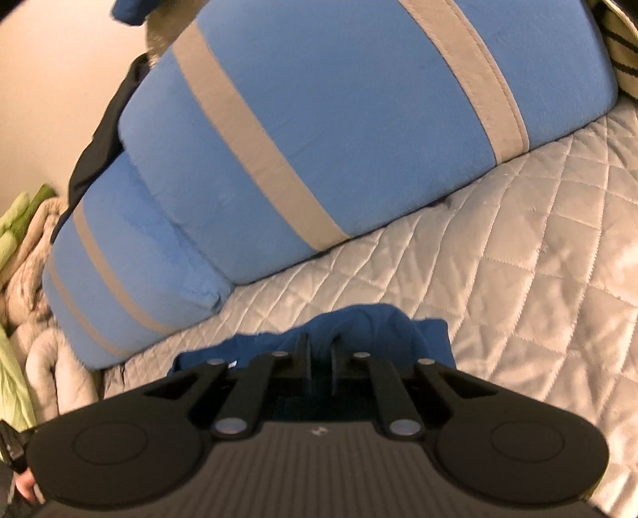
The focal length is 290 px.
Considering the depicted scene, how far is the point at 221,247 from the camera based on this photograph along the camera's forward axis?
359 mm

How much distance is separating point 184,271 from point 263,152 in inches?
8.72

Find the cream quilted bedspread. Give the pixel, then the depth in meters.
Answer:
(518, 258), 0.176 meters

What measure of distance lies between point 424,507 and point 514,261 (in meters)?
0.194

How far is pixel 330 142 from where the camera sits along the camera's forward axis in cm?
24.8

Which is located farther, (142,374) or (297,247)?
(142,374)

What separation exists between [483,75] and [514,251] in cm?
14.6

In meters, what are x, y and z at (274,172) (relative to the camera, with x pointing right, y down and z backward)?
(-0.041, -0.096, -0.278)

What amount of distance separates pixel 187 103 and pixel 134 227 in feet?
0.701

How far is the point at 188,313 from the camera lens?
1.472 feet

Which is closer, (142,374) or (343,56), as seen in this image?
(343,56)

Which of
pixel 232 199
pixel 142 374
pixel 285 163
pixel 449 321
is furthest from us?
pixel 142 374

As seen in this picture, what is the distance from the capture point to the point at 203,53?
22.5cm

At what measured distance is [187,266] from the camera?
397 mm

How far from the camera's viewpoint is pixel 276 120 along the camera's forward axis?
0.247 metres

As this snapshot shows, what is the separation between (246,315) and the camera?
0.375 meters

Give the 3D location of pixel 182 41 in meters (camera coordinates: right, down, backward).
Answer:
(-0.149, -0.255, -0.234)

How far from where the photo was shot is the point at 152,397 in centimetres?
6.0

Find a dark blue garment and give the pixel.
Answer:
(370,326)
